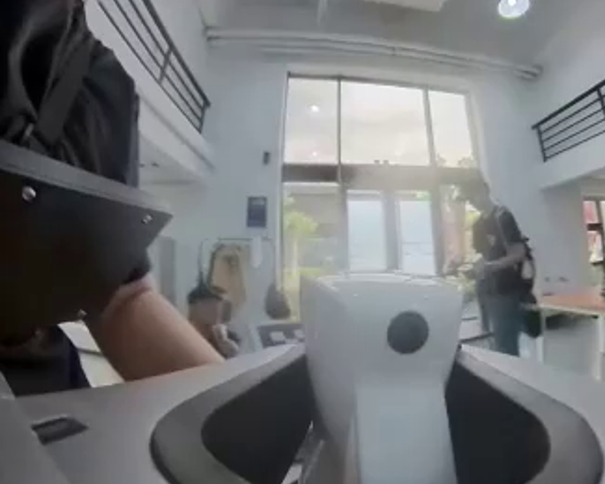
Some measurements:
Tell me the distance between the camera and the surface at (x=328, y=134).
The surface at (x=328, y=134) has a depth from the camera of 5.58 m.
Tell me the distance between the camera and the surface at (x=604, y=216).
The surface at (x=604, y=216) has a depth from the camera of 4.60 m.
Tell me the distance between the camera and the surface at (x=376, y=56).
The surface at (x=376, y=56) has a depth from the camera of 5.24 m.
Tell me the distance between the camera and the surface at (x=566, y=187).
The surface at (x=566, y=187) has a depth from the camera of 4.75 m.
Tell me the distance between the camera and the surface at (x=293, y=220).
The surface at (x=293, y=220) has a depth from the camera of 5.53 m.
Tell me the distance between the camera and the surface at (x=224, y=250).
The surface at (x=224, y=250) has a depth from the camera of 4.94 m.
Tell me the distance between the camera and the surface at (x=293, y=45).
The surface at (x=293, y=45) appears at a camera distance of 5.06 m.
